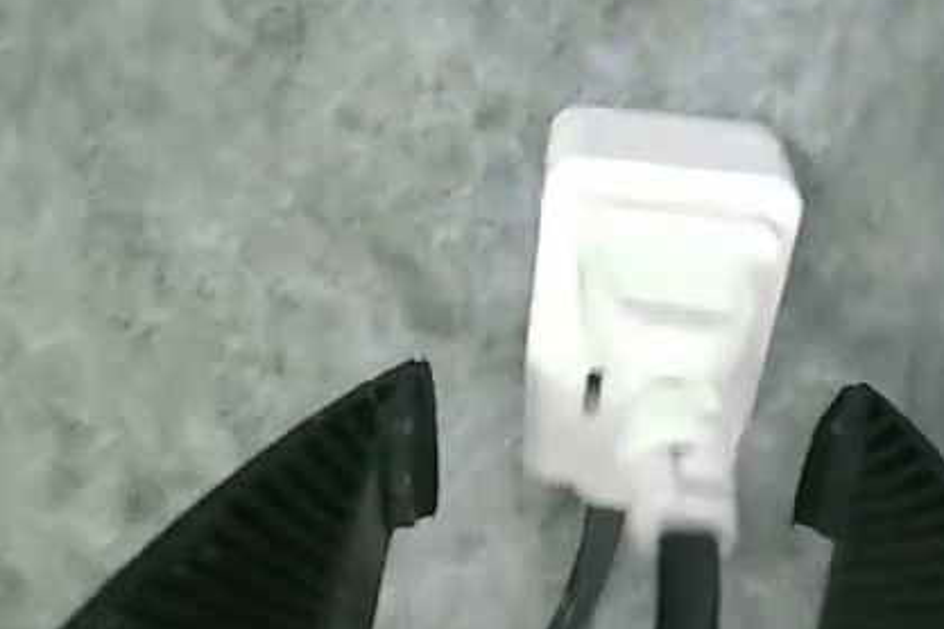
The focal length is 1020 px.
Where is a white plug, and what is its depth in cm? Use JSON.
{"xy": [668, 211], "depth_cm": 11.5}
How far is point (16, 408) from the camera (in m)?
0.161
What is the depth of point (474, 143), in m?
0.136
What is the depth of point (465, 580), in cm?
17.1
